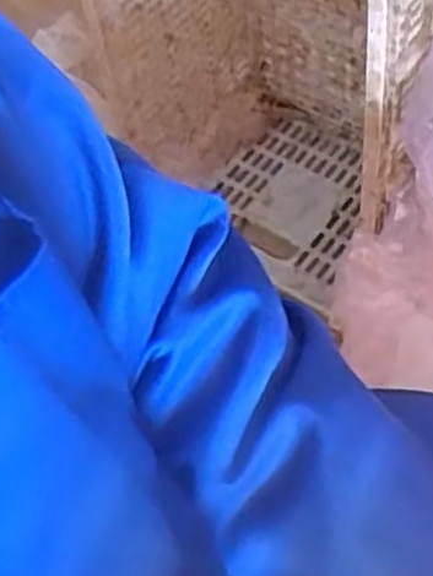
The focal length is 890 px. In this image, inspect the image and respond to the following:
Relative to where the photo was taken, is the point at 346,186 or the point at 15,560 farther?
the point at 346,186

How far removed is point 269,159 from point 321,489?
0.874 meters

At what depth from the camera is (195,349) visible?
376 millimetres

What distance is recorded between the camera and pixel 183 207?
1.292ft

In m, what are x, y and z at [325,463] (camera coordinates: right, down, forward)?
(0.044, 0.070, 0.359)

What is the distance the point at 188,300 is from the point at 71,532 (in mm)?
136

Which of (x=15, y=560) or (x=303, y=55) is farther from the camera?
(x=303, y=55)

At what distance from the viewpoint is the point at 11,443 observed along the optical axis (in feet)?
0.815

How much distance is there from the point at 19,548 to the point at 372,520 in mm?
156

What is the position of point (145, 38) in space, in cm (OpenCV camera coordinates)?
(-8.0, -28.1, 99.3)

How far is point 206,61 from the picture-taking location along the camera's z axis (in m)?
1.115

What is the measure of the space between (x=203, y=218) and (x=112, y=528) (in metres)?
0.162

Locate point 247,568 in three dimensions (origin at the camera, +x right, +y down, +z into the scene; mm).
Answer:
(13, 109, 359)

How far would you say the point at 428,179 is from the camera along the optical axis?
88.6 cm

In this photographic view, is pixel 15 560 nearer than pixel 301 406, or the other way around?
pixel 15 560

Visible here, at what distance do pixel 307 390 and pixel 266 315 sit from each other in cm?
3.7

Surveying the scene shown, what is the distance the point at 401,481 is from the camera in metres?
0.353

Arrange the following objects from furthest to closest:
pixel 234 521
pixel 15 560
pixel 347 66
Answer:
1. pixel 347 66
2. pixel 234 521
3. pixel 15 560

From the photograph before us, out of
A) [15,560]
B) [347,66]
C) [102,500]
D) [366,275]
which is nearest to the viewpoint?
[15,560]

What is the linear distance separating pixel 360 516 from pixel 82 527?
130 mm

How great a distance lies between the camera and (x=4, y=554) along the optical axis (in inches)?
9.60

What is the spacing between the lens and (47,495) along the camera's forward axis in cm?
25.6

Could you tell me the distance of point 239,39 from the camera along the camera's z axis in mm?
1153
